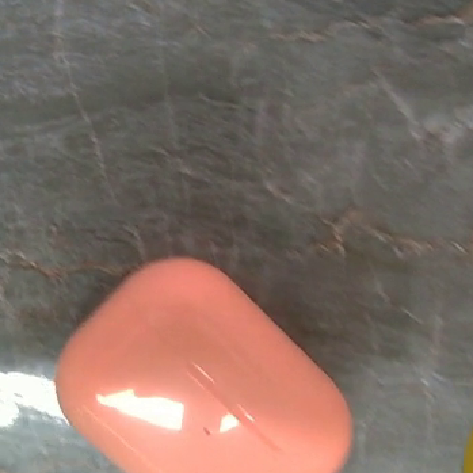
Could you estimate how far the pink case near 203,396 is from the fingertips of the gripper? Round it.
1 centimetre

